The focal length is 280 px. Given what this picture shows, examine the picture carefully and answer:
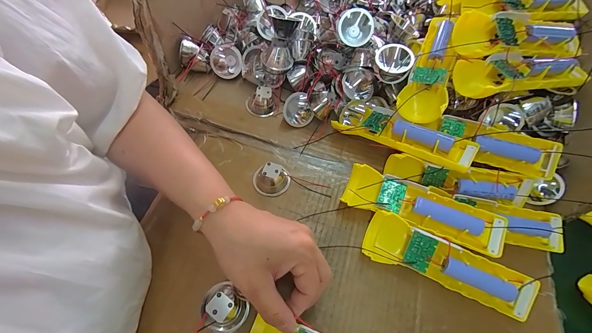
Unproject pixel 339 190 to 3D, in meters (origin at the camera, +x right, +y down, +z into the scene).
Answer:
(0.053, 0.030, 0.334)

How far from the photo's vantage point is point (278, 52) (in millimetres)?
350

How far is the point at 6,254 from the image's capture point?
5.86 inches

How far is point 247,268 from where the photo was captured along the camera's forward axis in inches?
8.17

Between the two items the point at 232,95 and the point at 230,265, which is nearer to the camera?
the point at 230,265

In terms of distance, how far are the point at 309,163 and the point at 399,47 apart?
174 millimetres

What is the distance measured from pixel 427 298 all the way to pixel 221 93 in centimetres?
34.2

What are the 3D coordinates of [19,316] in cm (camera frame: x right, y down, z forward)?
(-15.1, 8.2, 15.2)

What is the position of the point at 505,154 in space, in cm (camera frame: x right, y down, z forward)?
(22.3, -1.3, 29.6)

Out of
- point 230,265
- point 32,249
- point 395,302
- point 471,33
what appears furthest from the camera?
point 471,33

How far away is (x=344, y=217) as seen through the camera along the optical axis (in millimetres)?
317

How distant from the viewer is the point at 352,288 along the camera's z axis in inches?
10.94

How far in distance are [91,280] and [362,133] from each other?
290 millimetres

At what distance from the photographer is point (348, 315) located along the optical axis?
26.5 centimetres

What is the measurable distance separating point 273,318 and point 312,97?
0.252 metres

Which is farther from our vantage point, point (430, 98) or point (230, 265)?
point (430, 98)

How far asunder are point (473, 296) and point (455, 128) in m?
0.174

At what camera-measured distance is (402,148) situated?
12.19 inches

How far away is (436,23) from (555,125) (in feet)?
0.598

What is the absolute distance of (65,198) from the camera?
0.567 feet

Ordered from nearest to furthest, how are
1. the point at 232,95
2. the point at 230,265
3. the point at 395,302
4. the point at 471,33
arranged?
the point at 230,265
the point at 395,302
the point at 471,33
the point at 232,95

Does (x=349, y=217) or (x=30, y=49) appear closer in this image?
(x=30, y=49)

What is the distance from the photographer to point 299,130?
366 mm
